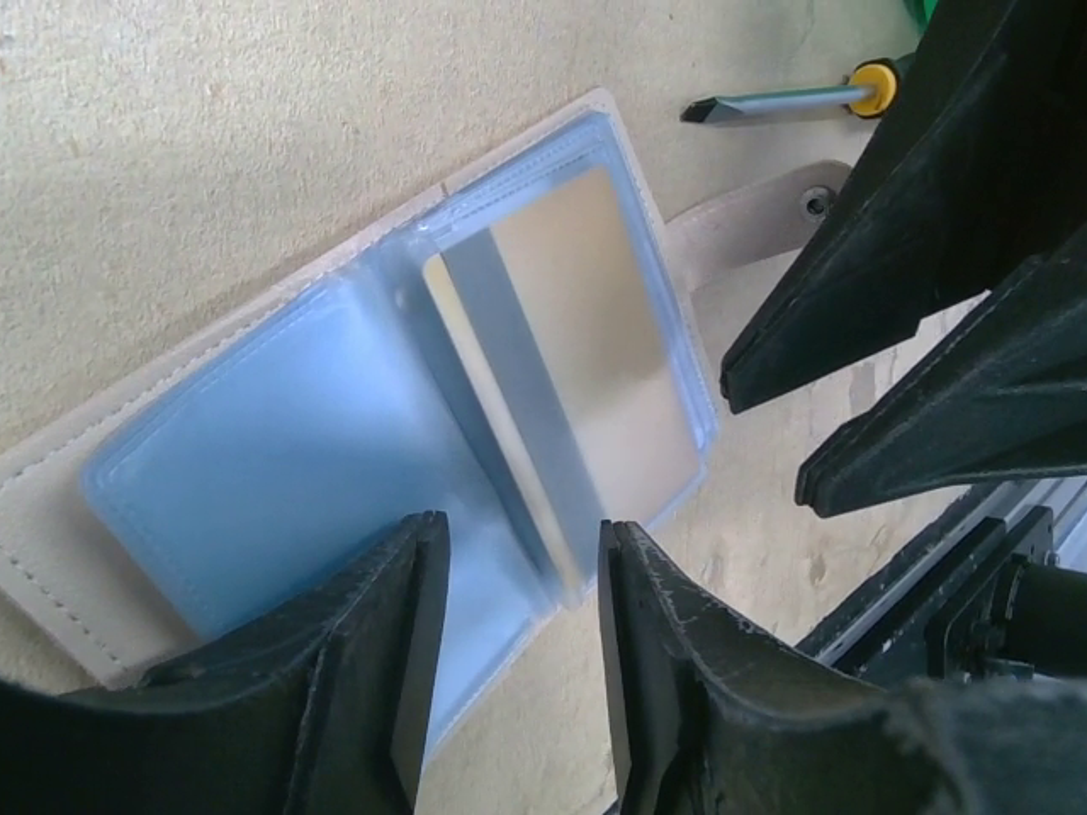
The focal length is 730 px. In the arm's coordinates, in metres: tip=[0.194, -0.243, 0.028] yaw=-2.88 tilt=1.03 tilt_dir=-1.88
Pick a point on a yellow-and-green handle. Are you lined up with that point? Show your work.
Yellow-and-green handle: at (797, 99)
Going straight down, the gripper lands at: (480, 524)
Offset right in the image ~ 0.120 m
Offset up in the image ~ 0.123 m
Image right, in the arm's axes = (cos(yaw), sin(yaw)) = (cos(-2.88), sin(-2.88)) = (-0.966, -0.259)
Image up, in the arm's axes = (-sin(yaw), cos(yaw)) = (0.259, -0.966)
Move = offset right * image right + offset up * image up = 0.120 * (-0.966, -0.259) + 0.123 * (0.259, -0.966) = (-0.084, -0.150) m
New position = tip + move = (0.194, -0.243) + (-0.084, -0.150) = (0.110, -0.393) m
Distance to move = sqrt((-0.084)**2 + (-0.150)**2) = 0.172 m
Lined up (within 0.02 m)? 0.172 >= 0.02, so no
